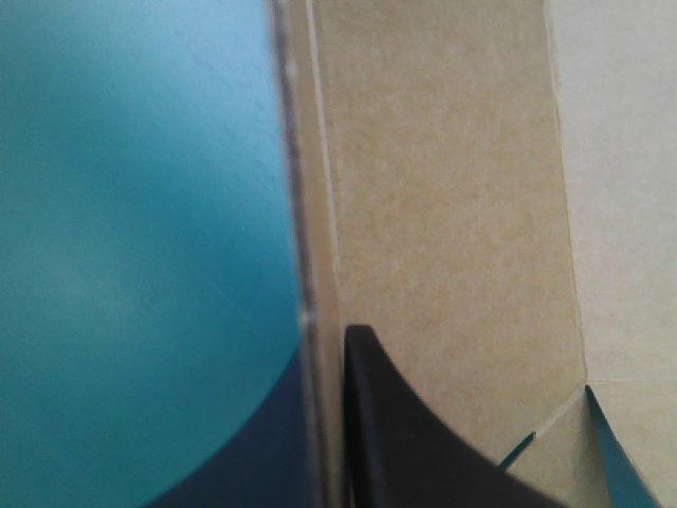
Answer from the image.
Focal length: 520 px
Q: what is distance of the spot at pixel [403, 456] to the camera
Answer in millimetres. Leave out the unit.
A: 68
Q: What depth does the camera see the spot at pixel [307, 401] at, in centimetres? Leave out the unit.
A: 8.5
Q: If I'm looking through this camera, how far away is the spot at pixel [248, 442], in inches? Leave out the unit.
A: 2.9
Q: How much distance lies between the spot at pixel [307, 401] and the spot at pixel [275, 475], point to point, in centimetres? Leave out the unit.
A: 2.1
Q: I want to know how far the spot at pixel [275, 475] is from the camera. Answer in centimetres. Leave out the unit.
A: 6.5
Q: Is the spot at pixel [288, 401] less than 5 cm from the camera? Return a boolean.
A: False
